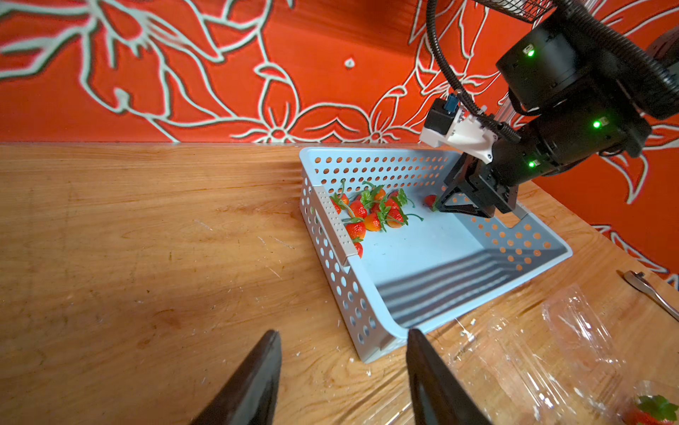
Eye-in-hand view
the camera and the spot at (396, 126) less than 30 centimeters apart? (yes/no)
no
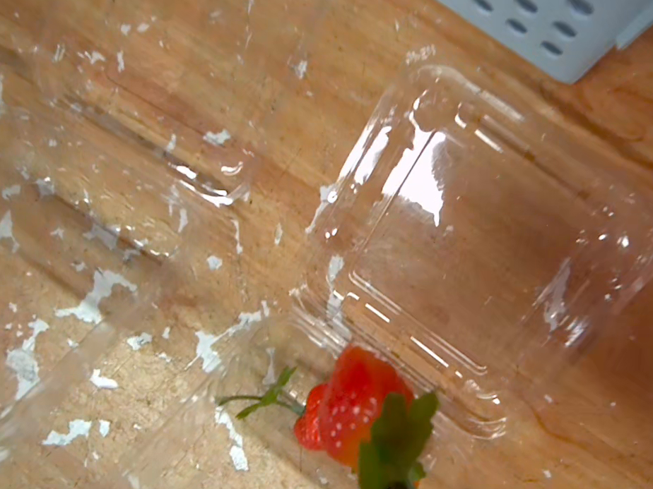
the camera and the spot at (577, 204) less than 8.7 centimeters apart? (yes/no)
no
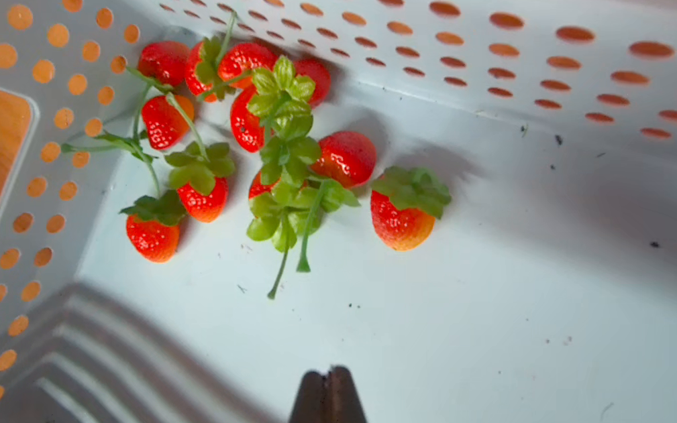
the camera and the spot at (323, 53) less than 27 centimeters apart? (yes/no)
yes
